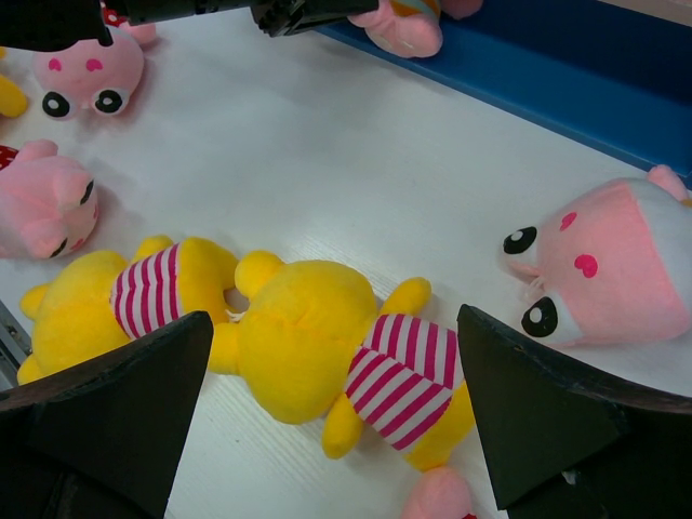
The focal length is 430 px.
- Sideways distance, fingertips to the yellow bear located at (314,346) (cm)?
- The lateral move that lines the hand up with the yellow bear located at (314,346) is 1.7 centimetres left.
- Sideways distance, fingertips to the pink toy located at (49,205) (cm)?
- The lateral move that lines the hand up with the pink toy located at (49,205) is 27.2 centimetres left.
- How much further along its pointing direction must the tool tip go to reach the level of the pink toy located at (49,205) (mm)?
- The remaining forward travel before the fingers are even with the pink toy located at (49,205) is 214 millimetres.
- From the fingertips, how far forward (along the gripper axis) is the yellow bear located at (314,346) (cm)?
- In the pointing direction, the distance still to close between the jaws and the yellow bear located at (314,346) is 5.6 centimetres.
